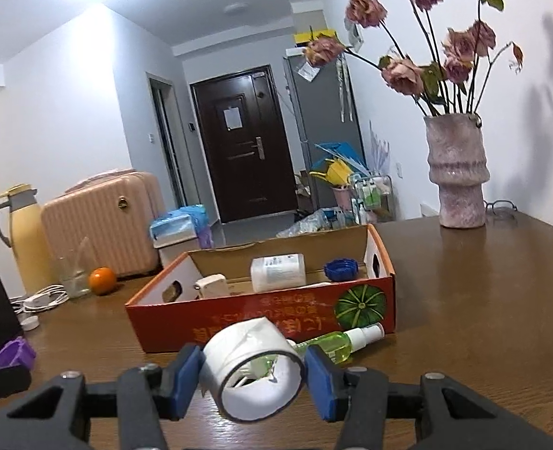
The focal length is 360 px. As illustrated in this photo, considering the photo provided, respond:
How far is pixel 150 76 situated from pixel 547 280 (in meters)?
4.008

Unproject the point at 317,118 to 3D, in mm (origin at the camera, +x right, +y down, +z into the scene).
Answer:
(381, -977, 3156)

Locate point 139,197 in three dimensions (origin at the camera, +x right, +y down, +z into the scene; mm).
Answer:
(-299, -66, 744)

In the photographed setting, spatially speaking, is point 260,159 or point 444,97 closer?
point 444,97

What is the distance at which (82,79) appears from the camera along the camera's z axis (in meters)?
2.708

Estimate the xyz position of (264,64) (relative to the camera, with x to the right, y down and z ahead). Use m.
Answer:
(-0.132, -2.265, 4.672)

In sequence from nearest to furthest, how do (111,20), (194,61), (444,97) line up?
(444,97) → (111,20) → (194,61)

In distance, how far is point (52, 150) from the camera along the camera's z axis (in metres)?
2.844

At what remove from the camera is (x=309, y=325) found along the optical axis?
15.07 inches

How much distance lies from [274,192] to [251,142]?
2.572 ft

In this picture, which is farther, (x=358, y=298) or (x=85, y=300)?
(x=85, y=300)

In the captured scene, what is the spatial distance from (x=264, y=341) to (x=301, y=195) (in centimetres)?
444.2

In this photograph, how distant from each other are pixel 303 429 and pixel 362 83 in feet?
8.742

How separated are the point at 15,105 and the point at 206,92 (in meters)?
2.691

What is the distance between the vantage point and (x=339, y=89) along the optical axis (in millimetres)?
3072

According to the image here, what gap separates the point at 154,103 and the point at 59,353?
3.740m

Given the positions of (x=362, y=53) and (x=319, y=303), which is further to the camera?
(x=362, y=53)

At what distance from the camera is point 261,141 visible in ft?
16.215

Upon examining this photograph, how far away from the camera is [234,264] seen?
617 millimetres

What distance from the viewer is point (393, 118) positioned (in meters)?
1.918

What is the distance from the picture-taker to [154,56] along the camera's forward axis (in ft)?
12.244

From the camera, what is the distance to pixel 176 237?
0.745m

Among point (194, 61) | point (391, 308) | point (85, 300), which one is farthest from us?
point (194, 61)
